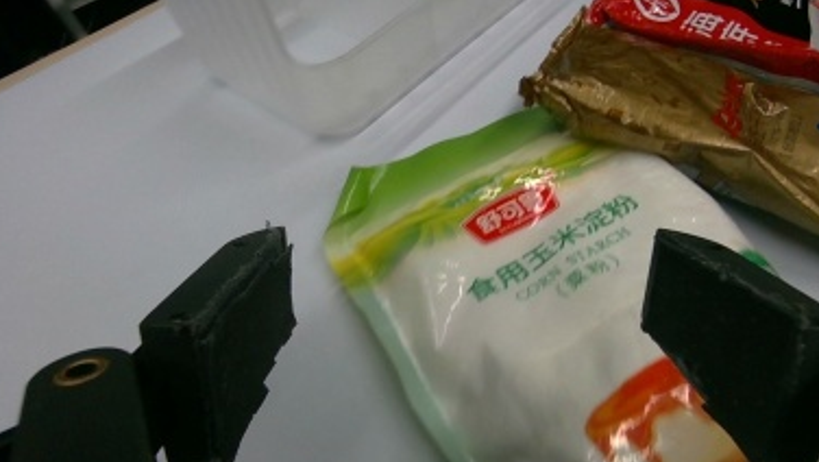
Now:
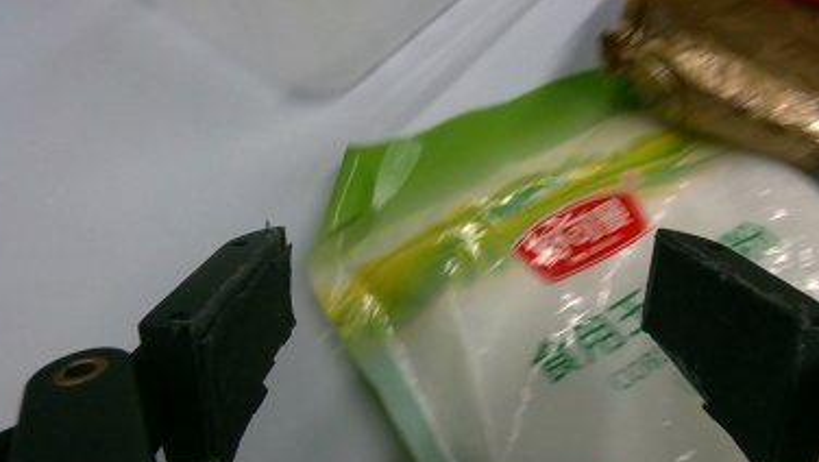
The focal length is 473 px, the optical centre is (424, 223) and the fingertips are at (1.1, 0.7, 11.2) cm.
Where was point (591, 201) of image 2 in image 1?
[518, 192]
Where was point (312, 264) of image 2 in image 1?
[326, 244]
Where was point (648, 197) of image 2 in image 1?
[558, 186]
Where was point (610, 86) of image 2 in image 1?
[545, 117]
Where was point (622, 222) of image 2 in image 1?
[538, 203]
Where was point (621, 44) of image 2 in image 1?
[536, 83]
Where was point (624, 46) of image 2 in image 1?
[537, 85]
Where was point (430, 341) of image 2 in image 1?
[400, 283]
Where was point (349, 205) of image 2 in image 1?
[352, 205]
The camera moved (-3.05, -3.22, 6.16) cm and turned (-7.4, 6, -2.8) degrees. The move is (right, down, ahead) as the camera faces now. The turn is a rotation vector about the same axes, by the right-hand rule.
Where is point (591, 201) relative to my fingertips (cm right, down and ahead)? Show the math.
In image 1: (518, 192)
Lens distortion: small
Without the rotation = (518, 192) rotated by (7.4, -6, 2.8) degrees = (471, 134)
Parallax in x = 471 - 591 = -120 px
Pixels from centre = 471 - 424 = 47 px
Depth = (focal length * move right - pixels from centre * move ahead) / parallax = (473 * (-3.05) - 47 * 6.16) / (-120) = (-1442.65 - 289.52) / (-120) = -1732.17 / (-120) = 14.4 cm
Right of the camera = (x - centre x) * depth / focal length = (591 - 424) * 14.4 / 473 = 5.1 cm
Down from the camera = (y - centre y) * depth / focal length = (201 - 223) * 14.4 / 473 = -0.7 cm
From the fingertips = (right, down, depth) - fingertips = (5.1, -0.7, 14.4) - (1.1, 0.7, 11.2) = (4.0, -1.4, 3.2) cm
Between the fingers? no
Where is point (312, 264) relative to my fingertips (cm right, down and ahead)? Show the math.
In image 1: (326, 244)
Lens distortion: small
Without the rotation = (326, 244) rotated by (7.4, -6, 2.8) degrees = (273, 176)
Parallax in y = 176 - 264 = -88 px
Pixels from centre = 176 - 223 = -47 px
Depth = (focal length * move down - pixels from centre * move ahead) / parallax = (473 * (-3.22) - (-47) * 6.16) / (-88) = (-1523.06 - (-289.52)) / (-88) = -1233.54 / (-88) = 14.0 cm
Right of the camera = (x - centre x) * depth / focal length = (312 - 424) * 14.0 / 473 = -3.3 cm
Down from the camera = (y - centre y) * depth / focal length = (264 - 223) * 14.0 / 473 = 1.2 cm
From the fingertips = (right, down, depth) - fingertips = (-3.3, 1.2, 14.0) - (1.1, 0.7, 11.2) = (-4.4, 0.5, 2.8) cm
Between the fingers? no
